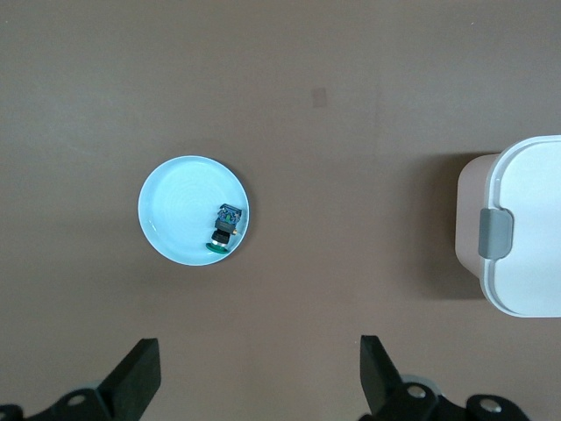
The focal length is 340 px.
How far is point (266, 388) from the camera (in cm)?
62.8
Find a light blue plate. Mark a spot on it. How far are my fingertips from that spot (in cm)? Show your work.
Where the fingertips would meet: at (261, 342), depth: about 16.4 cm
Light blue plate: at (184, 192), depth: about 56.9 cm
Ahead = object depth - fingertip depth = 56.9 - 16.4 = 40.5 cm
Right of the fingertips: about -15.5 cm
Down from the fingertips: about -9.9 cm
Distance = sqrt(ahead^2 + right^2 + down^2) = sqrt(40.5^2 + (-15.5)^2 + (-9.9)^2) = 44.5 cm
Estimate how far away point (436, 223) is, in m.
0.57
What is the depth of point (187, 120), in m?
0.55
